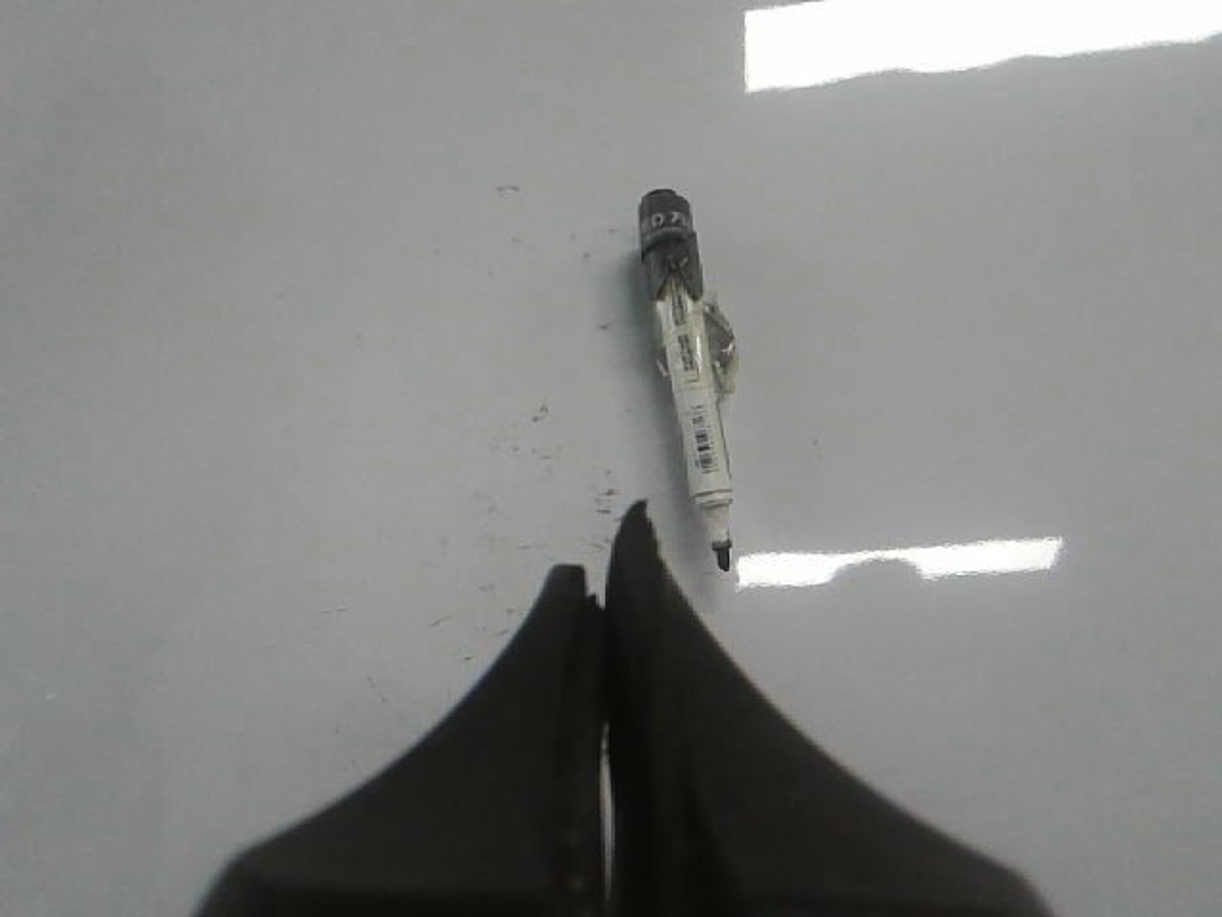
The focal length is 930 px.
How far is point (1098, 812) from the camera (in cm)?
30.7
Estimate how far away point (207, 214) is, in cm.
37.7
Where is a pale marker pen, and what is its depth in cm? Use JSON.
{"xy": [697, 367], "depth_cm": 32.4}
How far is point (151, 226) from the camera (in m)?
0.38
